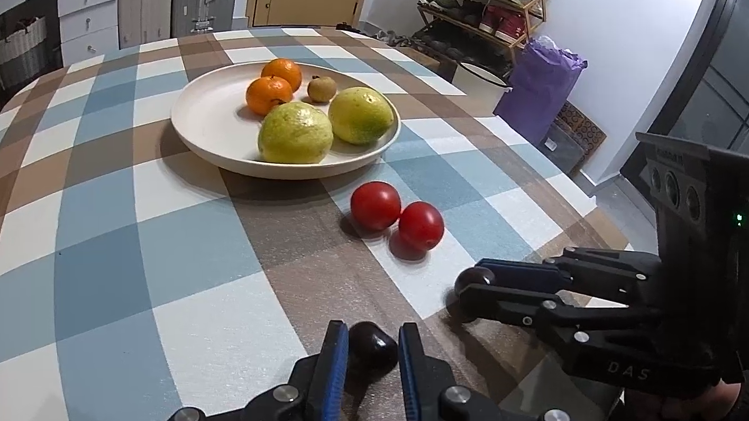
- the red fruit at pixel (376, 203) real width: 3.0 cm
